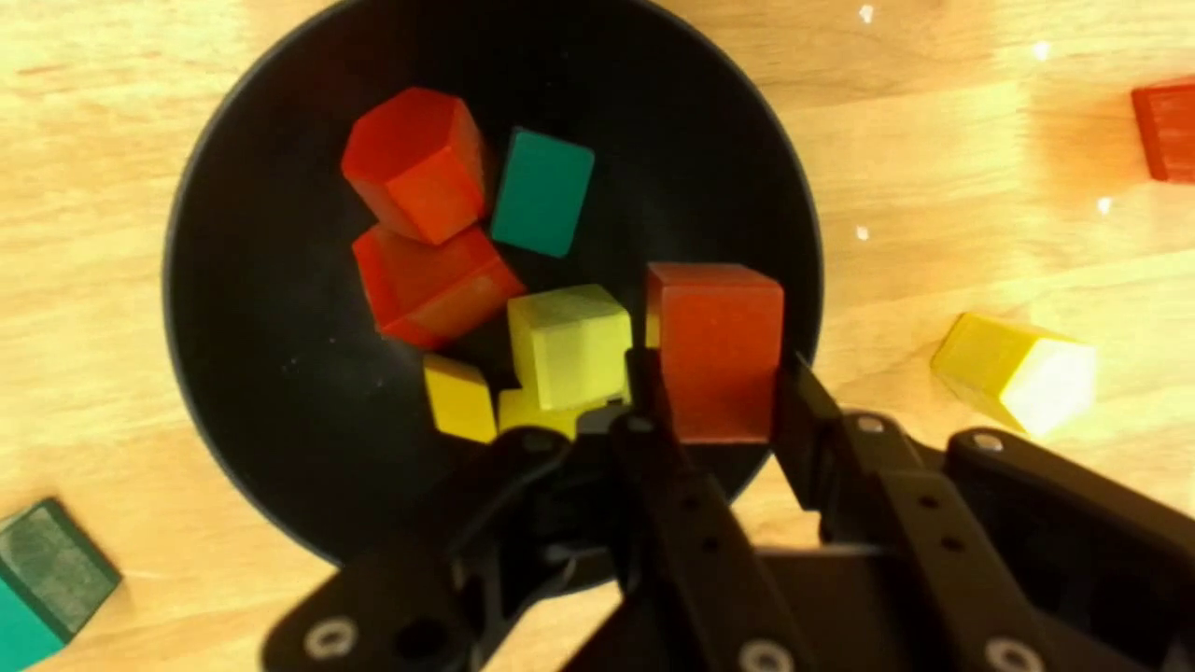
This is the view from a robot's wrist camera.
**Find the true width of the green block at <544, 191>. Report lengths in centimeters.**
2.5

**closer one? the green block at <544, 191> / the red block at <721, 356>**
red block

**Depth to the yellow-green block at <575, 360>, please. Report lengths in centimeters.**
21.0

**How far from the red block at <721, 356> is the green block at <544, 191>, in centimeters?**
7.8

